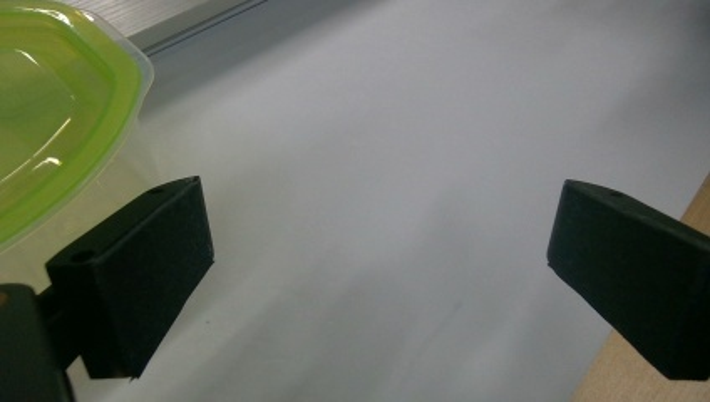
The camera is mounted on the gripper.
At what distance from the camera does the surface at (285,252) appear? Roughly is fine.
Roughly 14 centimeters.
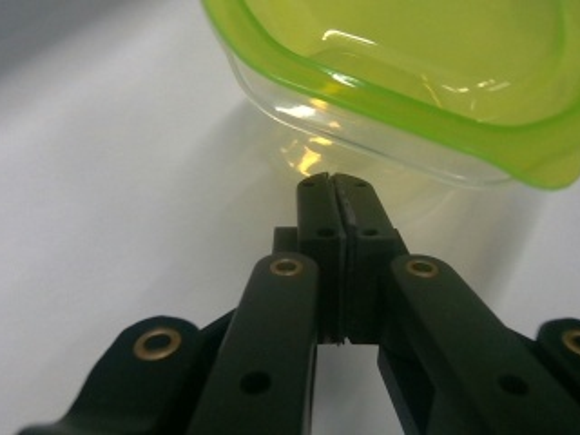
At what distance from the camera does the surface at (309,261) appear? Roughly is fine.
Roughly 8 centimeters.
